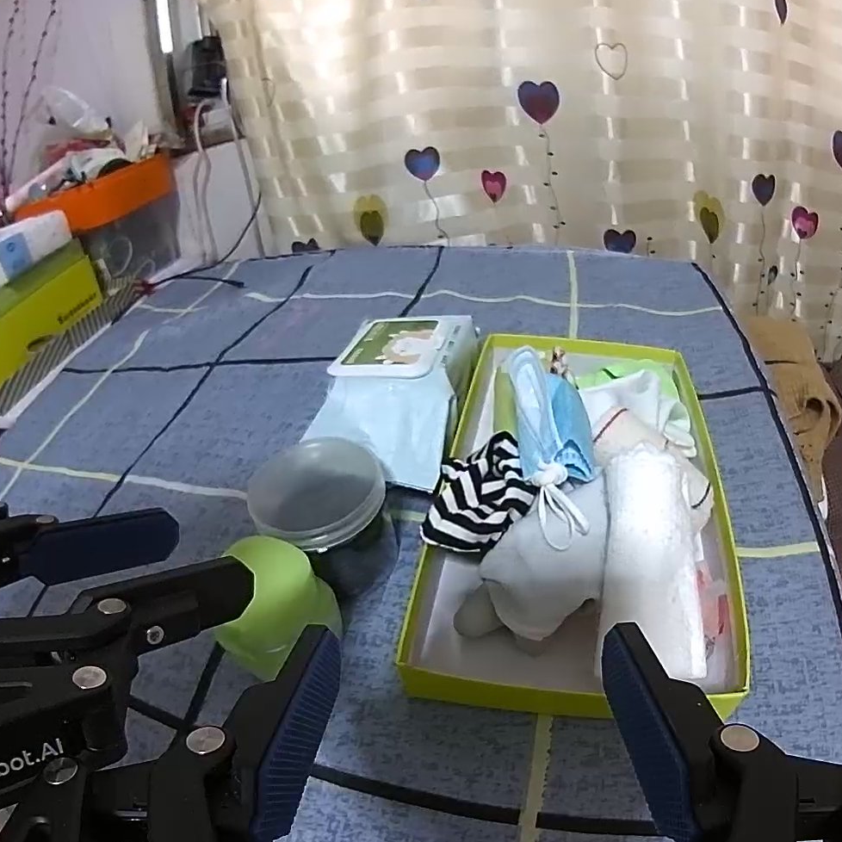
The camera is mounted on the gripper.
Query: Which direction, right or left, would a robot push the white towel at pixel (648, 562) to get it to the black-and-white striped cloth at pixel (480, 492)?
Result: Left
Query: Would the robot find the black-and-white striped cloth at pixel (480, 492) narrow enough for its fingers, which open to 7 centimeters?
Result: Yes
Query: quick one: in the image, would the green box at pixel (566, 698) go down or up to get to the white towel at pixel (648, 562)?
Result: Up
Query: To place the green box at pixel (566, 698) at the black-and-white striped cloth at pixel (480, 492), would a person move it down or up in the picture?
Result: Up
